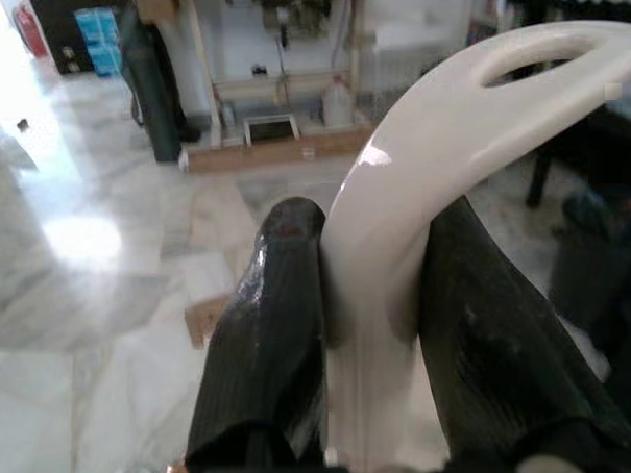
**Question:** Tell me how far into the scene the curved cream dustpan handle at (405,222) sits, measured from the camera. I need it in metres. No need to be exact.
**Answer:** 0.06 m

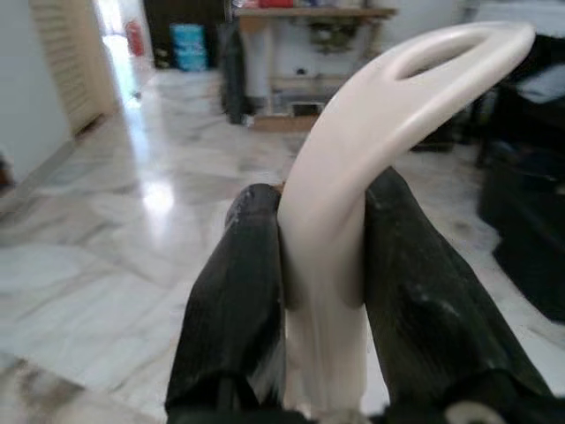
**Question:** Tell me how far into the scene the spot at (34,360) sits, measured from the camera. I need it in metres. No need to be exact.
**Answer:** 0.91 m

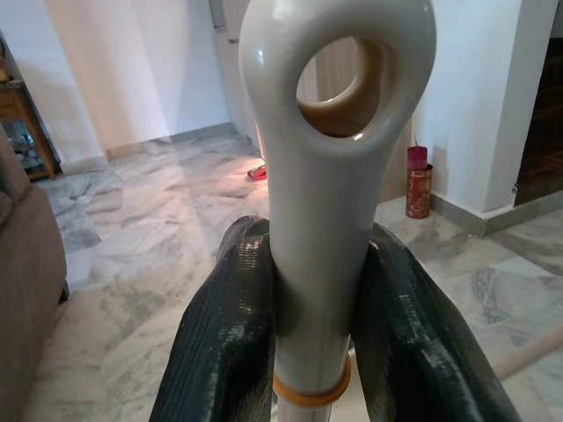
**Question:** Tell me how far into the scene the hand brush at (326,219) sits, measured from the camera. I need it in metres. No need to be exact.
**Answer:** 0.06 m

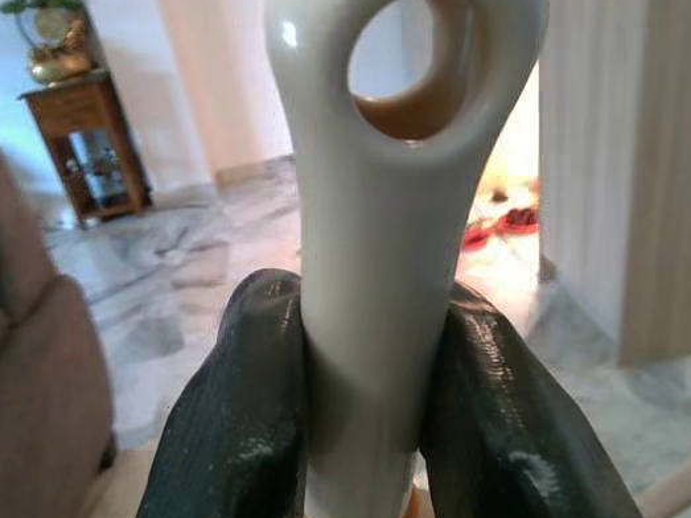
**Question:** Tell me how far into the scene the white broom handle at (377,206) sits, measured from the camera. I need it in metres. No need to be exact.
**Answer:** 0.06 m

